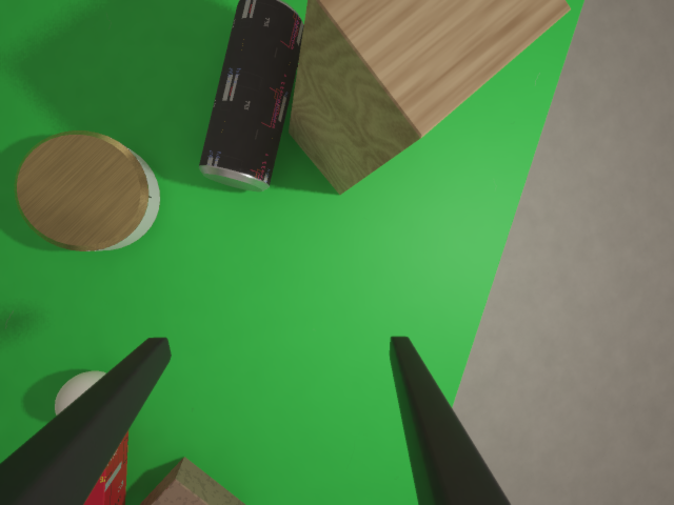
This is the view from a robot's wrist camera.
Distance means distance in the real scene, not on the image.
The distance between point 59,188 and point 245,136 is 13.2 cm.
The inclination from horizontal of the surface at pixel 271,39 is 13 deg.
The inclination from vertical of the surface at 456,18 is 90 deg.
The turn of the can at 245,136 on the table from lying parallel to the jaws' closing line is 76 deg.
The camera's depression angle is 79 deg.
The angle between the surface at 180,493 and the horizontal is 1 deg.
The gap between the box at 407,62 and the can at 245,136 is 0.4 cm.
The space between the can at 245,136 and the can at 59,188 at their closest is 3.7 cm.
